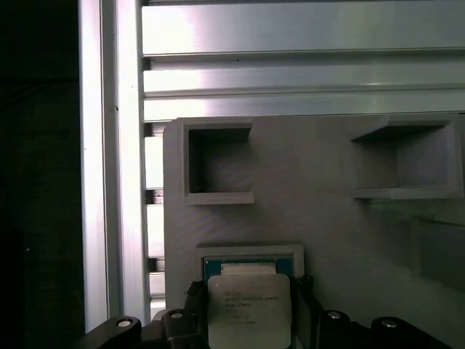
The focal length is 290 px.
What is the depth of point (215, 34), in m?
0.173
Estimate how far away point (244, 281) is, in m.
0.145
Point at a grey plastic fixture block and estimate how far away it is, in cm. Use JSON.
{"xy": [417, 147], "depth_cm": 14.8}
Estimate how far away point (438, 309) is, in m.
0.164
